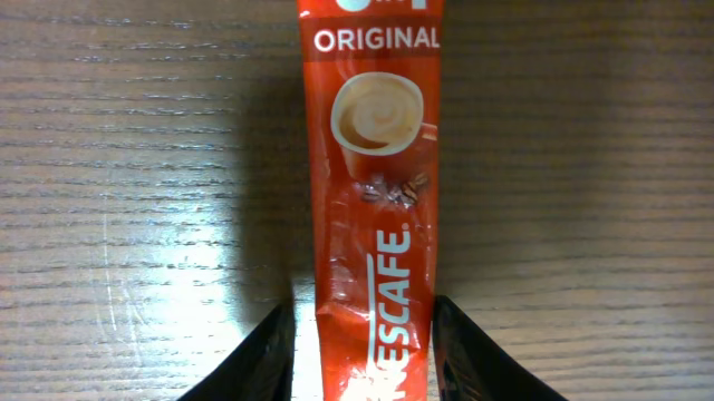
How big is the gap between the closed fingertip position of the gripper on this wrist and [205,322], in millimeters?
39

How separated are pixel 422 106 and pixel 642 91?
0.196 feet

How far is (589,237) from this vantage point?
98mm

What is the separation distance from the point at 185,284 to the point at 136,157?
0.03 meters

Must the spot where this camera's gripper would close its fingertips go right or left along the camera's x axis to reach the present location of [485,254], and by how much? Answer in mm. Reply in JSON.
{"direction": "right", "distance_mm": 36}

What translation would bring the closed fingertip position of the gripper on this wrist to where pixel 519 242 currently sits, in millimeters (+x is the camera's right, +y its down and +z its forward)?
(45, -23, 2)

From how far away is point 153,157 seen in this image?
82mm

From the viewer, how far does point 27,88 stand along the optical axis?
0.08m

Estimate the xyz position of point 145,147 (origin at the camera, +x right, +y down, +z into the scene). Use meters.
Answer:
(-0.047, -0.012, 0.082)

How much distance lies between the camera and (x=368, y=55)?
0.07 meters

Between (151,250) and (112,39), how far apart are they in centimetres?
4.8

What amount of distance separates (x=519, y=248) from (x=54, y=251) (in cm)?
11.7

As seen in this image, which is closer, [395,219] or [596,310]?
[395,219]

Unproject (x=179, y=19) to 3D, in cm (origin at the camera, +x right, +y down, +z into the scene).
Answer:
(-3.7, -3.8, 7.5)

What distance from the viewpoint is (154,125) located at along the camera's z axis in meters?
0.08

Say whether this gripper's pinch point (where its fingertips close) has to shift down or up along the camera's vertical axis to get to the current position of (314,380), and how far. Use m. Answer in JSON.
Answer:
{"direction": "down", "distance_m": 0.017}

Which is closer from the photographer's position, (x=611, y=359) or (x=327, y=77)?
(x=327, y=77)

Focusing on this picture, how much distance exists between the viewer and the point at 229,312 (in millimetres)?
95

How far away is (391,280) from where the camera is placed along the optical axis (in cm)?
8.2

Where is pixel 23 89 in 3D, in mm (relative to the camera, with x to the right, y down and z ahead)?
(-70, -23, 76)

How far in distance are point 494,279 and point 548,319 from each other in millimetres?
23

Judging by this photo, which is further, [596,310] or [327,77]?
[596,310]

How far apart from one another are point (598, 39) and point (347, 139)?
64mm

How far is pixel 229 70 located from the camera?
0.258 feet

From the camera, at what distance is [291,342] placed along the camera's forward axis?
0.10 metres
